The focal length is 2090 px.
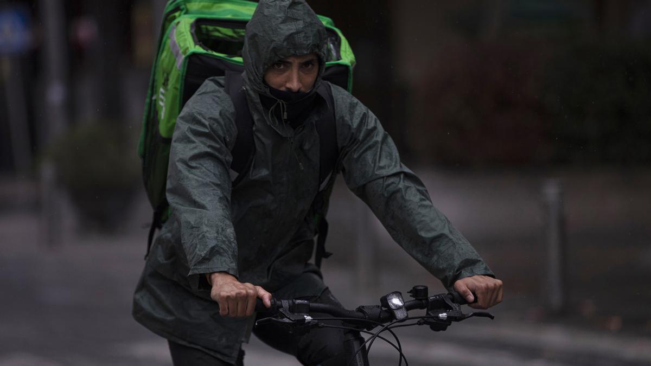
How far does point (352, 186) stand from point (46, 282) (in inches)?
578

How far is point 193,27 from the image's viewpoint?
7.48 metres

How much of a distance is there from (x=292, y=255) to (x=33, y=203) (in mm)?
31630

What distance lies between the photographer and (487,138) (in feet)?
78.7

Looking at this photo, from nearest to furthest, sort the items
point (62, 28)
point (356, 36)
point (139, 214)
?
point (139, 214) → point (356, 36) → point (62, 28)

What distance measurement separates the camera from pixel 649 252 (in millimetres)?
19297

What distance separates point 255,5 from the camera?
8.25 metres

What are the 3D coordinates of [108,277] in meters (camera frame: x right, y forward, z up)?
(-2.23, 21.45, -0.97)

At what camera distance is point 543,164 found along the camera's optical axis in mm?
23984

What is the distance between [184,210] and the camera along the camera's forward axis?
5.87 m

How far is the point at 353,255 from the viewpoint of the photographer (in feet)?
73.8

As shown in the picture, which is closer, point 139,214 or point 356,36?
point 139,214

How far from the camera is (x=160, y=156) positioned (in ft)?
23.6

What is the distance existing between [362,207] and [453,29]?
13058 millimetres

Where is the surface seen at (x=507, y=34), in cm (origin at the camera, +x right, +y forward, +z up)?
(222, 2558, 181)

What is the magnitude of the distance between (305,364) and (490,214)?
55.0 feet

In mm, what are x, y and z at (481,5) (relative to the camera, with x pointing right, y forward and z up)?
(2222, 29812, 2528)

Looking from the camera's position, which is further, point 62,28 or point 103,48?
point 62,28

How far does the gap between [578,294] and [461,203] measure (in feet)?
20.5

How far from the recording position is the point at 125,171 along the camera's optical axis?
2673cm

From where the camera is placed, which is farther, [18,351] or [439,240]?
[18,351]

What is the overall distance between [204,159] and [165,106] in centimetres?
118

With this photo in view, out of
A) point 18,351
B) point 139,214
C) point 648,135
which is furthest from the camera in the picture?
point 139,214
